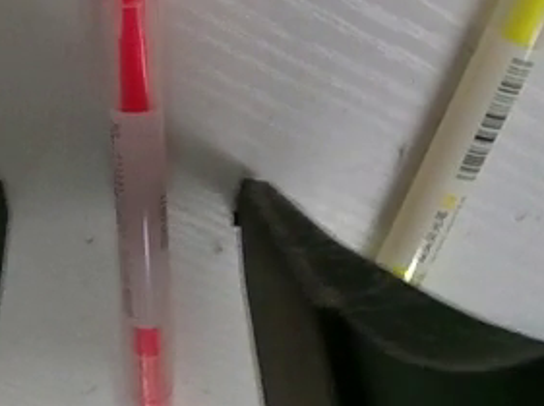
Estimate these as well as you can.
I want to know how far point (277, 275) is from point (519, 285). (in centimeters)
8.4 cm

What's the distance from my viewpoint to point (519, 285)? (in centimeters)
17.1 cm

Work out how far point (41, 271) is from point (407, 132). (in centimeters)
7.8 cm

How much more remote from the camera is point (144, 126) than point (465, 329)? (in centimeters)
5.9 cm

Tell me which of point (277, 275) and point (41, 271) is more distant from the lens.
point (41, 271)

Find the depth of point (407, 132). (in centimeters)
14.8 cm

